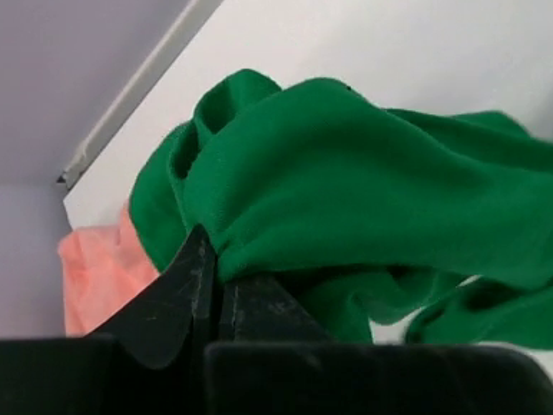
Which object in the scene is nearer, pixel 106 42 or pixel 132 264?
pixel 132 264

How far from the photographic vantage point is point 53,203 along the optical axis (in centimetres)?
73.0

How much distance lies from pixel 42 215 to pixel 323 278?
2.161 feet

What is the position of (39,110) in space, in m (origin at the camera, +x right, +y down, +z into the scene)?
(-0.268, -0.109, 0.615)

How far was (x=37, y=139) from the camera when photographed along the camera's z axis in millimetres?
656

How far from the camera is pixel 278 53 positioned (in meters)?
0.485

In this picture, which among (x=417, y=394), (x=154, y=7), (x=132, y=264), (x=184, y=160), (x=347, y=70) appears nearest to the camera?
(x=417, y=394)

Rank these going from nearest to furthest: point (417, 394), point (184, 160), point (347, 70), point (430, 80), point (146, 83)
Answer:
point (417, 394), point (184, 160), point (430, 80), point (347, 70), point (146, 83)

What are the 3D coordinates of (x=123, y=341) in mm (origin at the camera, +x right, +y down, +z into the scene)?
(-20, 18, 74)

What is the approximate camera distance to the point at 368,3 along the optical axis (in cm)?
42.9

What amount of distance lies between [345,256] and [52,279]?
62.0cm

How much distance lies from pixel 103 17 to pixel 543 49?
400 mm

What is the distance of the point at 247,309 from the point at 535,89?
330 mm

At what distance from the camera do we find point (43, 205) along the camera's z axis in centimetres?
71.7

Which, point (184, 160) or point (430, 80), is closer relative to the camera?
point (184, 160)

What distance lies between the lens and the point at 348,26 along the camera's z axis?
0.440 m

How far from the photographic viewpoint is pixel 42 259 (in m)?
0.674

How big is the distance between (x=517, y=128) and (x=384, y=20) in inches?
5.23

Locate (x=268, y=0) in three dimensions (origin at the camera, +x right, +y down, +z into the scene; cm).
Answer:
(-0.7, -18.6, 49.2)

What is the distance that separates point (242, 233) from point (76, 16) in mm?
485

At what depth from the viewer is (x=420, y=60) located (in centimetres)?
40.4

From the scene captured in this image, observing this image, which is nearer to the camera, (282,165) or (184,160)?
(282,165)

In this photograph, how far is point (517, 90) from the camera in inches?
14.27
